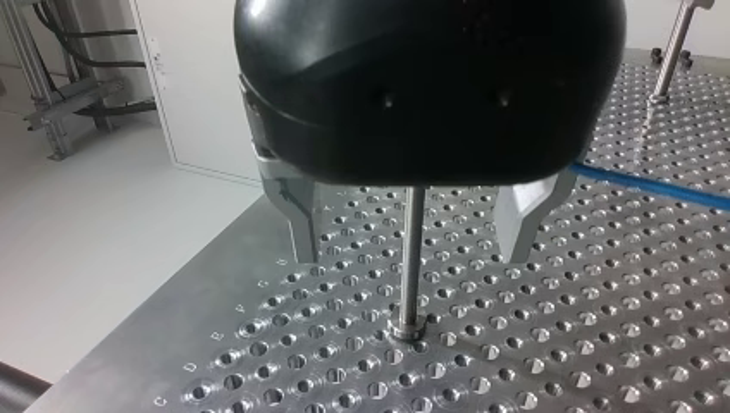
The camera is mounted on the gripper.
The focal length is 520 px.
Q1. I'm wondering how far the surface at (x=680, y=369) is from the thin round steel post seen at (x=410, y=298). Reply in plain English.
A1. That's roughly 0.13 metres.

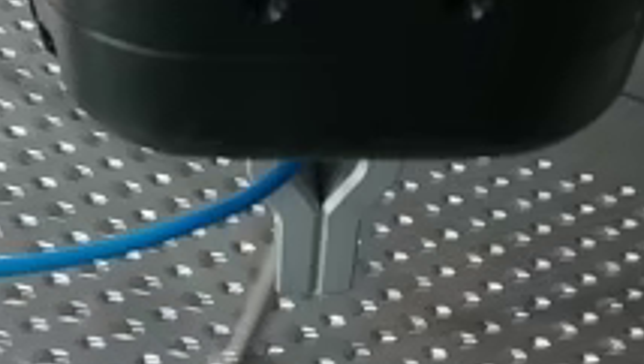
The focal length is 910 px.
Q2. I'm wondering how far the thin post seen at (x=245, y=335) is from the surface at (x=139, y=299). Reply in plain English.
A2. That's roughly 0.05 metres.

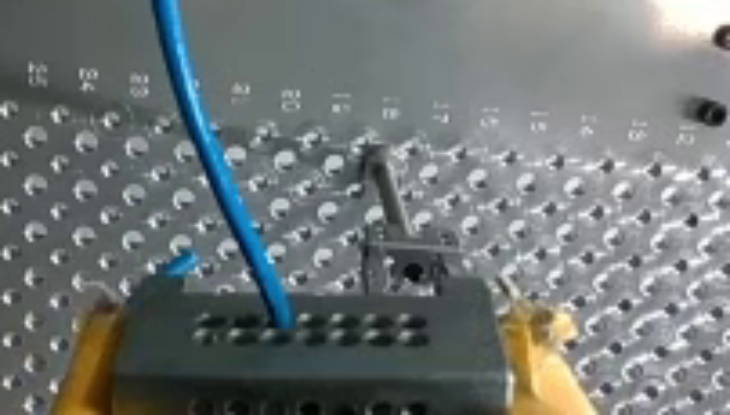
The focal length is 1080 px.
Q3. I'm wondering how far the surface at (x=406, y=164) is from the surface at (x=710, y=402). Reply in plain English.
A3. That's roughly 0.18 metres.

